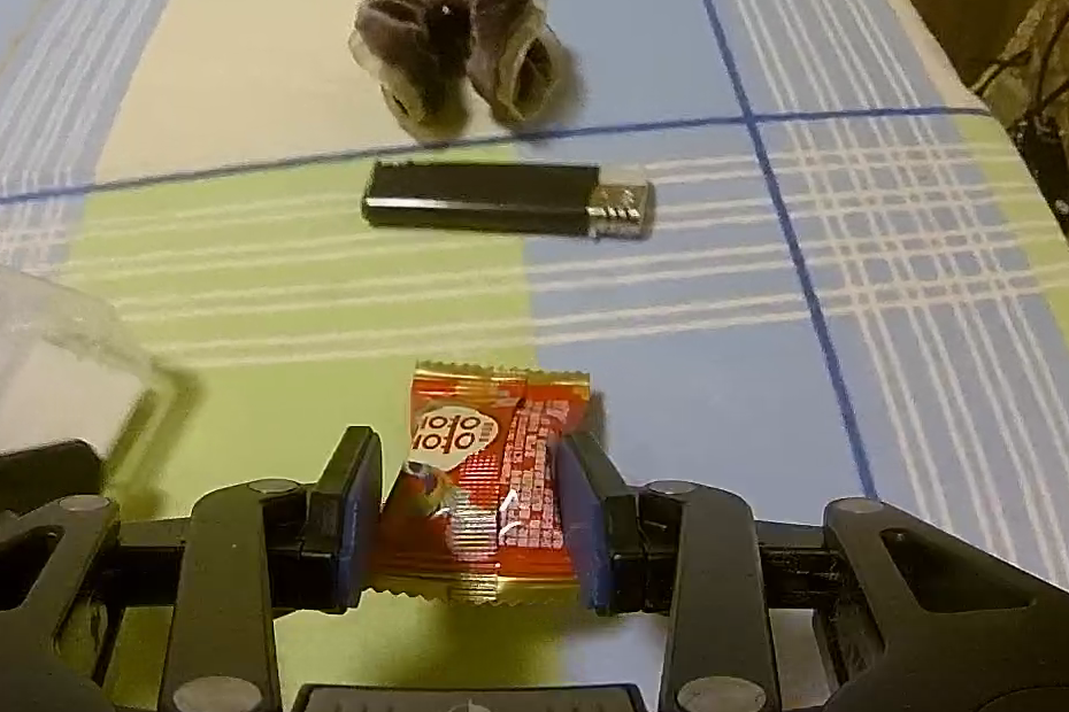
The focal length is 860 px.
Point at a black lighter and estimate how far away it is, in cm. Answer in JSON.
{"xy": [505, 200], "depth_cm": 24.6}
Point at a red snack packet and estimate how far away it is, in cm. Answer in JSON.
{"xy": [482, 473], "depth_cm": 14.6}
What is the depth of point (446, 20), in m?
0.266
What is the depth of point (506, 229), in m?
0.247
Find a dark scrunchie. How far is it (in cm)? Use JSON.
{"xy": [459, 54], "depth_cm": 26.5}
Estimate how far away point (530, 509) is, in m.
0.140
